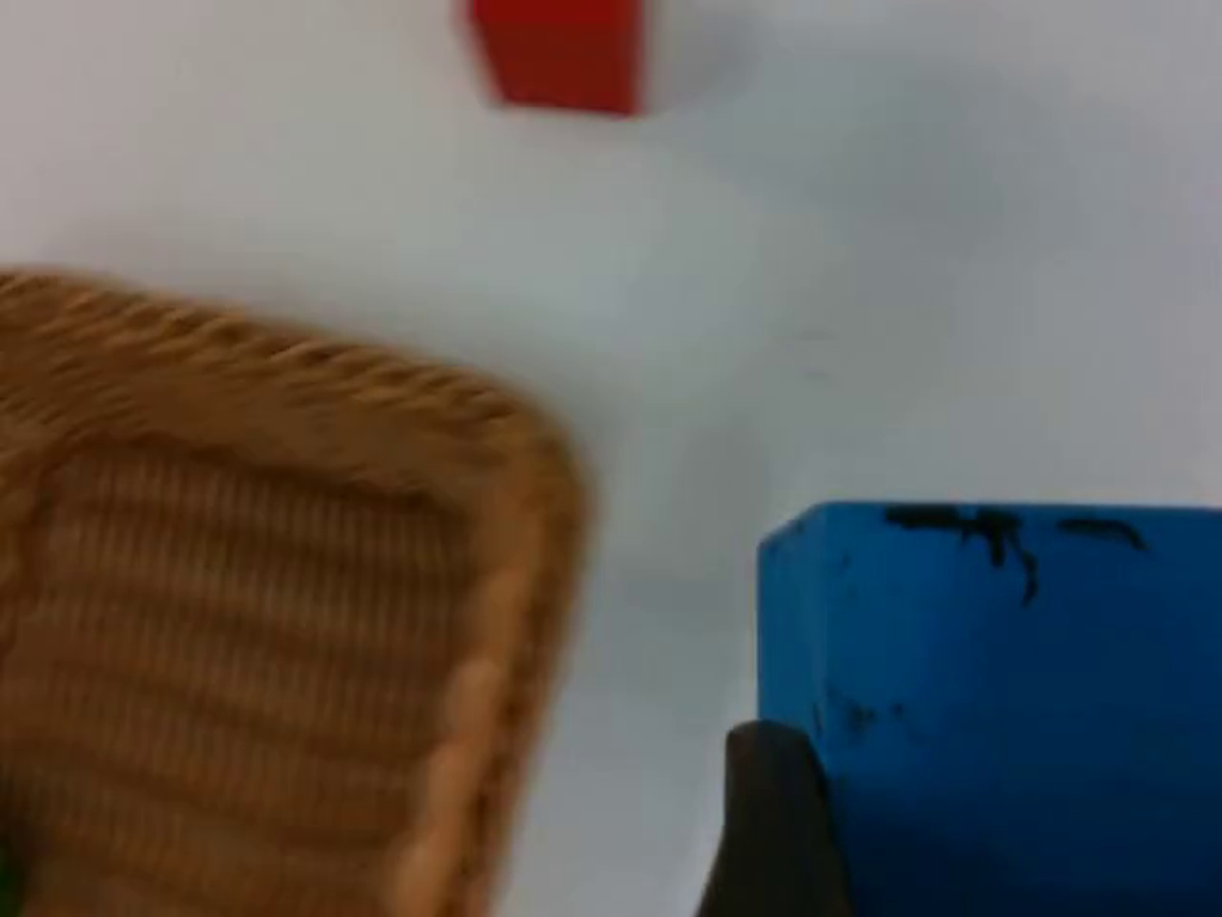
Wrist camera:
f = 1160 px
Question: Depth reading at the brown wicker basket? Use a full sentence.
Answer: The brown wicker basket is at a depth of 0.332 metres.

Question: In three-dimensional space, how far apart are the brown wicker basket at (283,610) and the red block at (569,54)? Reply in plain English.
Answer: Straight-line distance, the brown wicker basket at (283,610) to the red block at (569,54): 0.182 metres.

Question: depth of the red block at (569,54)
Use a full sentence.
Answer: Looking through the camera, the red block at (569,54) is about 0.343 metres away.

